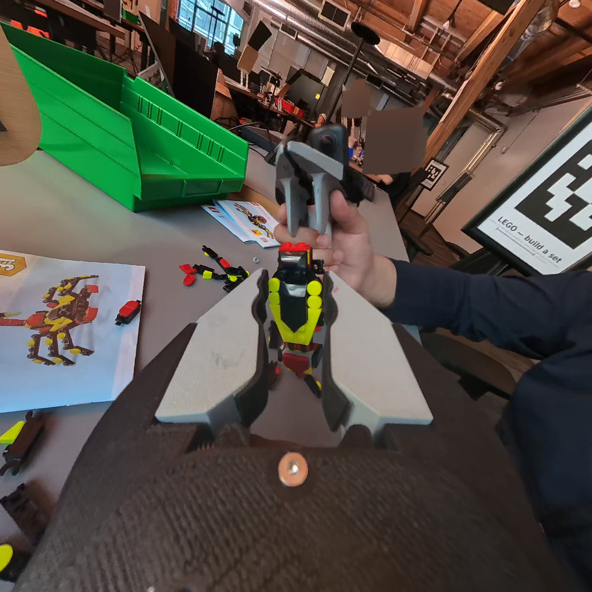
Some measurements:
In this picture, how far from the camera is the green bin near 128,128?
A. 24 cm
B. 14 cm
A
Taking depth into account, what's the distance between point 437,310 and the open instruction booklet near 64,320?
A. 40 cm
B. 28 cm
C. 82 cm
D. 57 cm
A
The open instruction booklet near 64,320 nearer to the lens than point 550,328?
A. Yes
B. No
A
